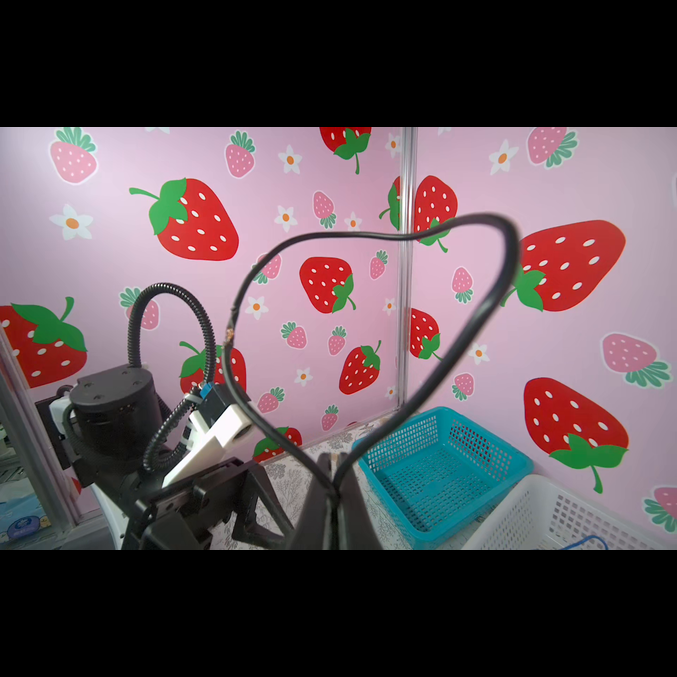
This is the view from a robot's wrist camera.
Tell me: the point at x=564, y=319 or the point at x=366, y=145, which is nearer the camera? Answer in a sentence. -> Of the point at x=564, y=319 and the point at x=366, y=145, nearest the camera position is the point at x=564, y=319.
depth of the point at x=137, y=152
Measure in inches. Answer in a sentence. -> The estimated depth of the point at x=137, y=152 from the camera is 19.4 in.
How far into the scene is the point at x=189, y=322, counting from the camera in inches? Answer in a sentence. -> The point at x=189, y=322 appears at a camera distance of 23.7 in.
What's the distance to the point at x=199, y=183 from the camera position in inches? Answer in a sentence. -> The distance from the camera to the point at x=199, y=183 is 21.7 in.
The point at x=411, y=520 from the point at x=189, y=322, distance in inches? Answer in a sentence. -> Going straight from the point at x=411, y=520 to the point at x=189, y=322 covers 27.0 in.
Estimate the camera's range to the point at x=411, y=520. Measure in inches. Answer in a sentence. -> The camera sees the point at x=411, y=520 at a depth of 20.9 in.
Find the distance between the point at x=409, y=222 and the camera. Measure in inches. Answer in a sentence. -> Along the camera's viewing axis, the point at x=409, y=222 is 31.5 in out.
